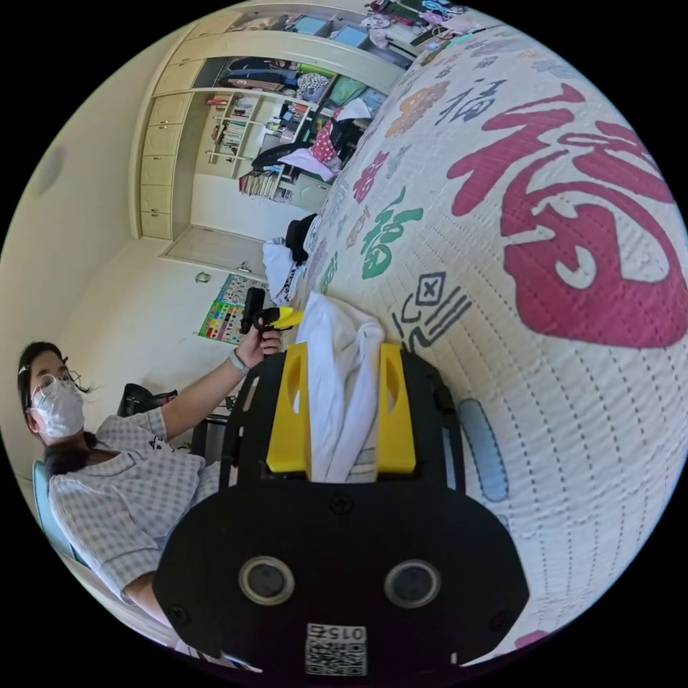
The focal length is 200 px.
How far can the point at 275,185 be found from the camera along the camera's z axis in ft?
5.728

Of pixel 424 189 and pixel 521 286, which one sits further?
pixel 424 189

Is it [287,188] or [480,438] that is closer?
[480,438]

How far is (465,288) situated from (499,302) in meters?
0.026

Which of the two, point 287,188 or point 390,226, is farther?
point 287,188

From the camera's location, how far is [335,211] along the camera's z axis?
0.507 meters

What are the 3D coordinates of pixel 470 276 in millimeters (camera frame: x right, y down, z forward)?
(78, -45, 105)

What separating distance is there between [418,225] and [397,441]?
0.183m

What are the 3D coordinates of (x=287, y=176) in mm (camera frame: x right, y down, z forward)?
(-645, -1930, 1698)

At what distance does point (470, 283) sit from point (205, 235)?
350.0cm

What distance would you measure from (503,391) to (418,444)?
53mm

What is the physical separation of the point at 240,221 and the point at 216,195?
0.564m

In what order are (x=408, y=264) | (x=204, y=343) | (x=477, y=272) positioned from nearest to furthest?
(x=477, y=272), (x=408, y=264), (x=204, y=343)

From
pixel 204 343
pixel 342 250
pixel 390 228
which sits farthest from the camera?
pixel 204 343

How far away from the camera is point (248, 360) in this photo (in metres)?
0.461

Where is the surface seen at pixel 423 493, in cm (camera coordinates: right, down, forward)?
(2.2, 4.1, 4.6)

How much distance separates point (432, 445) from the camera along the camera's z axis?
65 millimetres

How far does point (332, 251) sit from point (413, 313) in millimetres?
349

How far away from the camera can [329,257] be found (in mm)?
442

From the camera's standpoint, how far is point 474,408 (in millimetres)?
90

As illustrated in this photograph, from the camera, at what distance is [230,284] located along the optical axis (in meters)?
2.119

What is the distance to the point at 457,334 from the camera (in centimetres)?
10.9

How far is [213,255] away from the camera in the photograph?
2.197 meters
